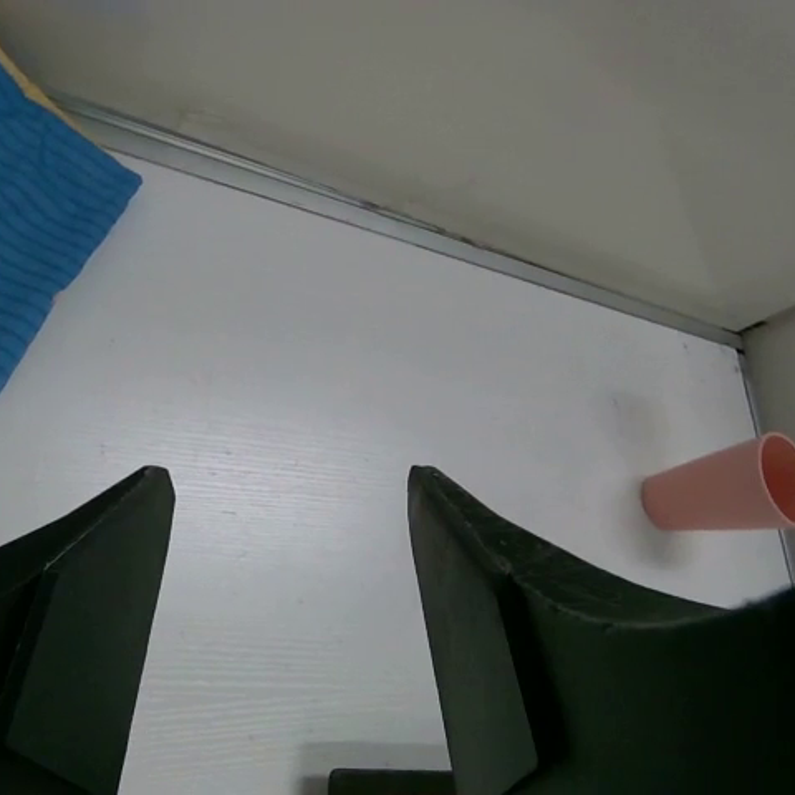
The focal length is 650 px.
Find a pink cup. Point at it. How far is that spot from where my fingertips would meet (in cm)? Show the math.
Where the fingertips would meet: pixel (285, 477), depth ≈ 14.9 cm
Pink cup: pixel (754, 484), depth ≈ 56.5 cm
Ahead = object depth − fingertip depth = 56.5 − 14.9 = 41.6 cm
Right of the fingertips ≈ 39.6 cm
Down from the fingertips ≈ 5.2 cm
Straight-line distance = √(ahead² + right² + down²) = √(41.6² + 39.6² + 5.2²) = 57.7 cm
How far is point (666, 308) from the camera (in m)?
0.816
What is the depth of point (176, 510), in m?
0.437
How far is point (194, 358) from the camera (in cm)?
47.7
